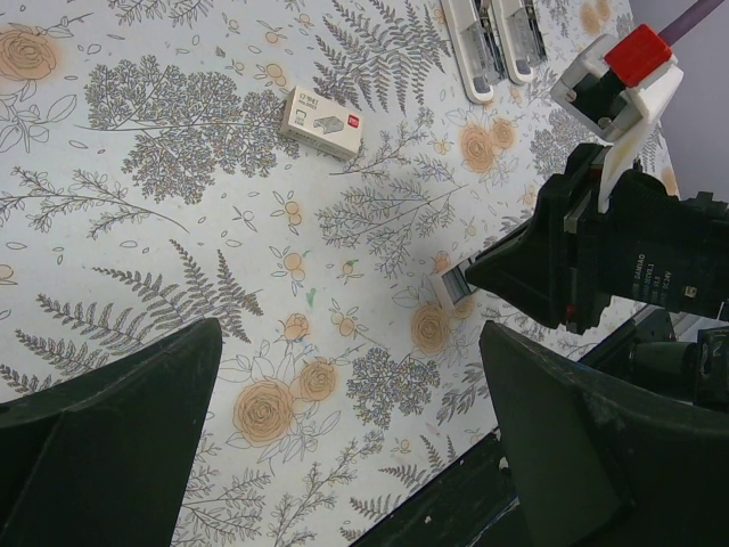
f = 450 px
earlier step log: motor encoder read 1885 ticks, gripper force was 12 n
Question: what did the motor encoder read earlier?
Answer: 1885 ticks

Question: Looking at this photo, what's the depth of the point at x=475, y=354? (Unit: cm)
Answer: 38.2 centimetres

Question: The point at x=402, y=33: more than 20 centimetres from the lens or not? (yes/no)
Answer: Yes

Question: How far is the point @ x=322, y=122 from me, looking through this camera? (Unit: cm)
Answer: 30.4 centimetres

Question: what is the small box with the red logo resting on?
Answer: it's resting on the patterned tablecloth.

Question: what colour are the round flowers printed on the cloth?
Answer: pale orange

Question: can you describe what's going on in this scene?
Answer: a wrist or gripper camera looks down at a white tablecloth printed with ferns, leafy branches and orange flowers. a small box lies on the cloth, with a couple of white and clear items near the top edge. on the right, a black robot gripper is by another small object, and dark gripper fingers show at the bottom of the view.

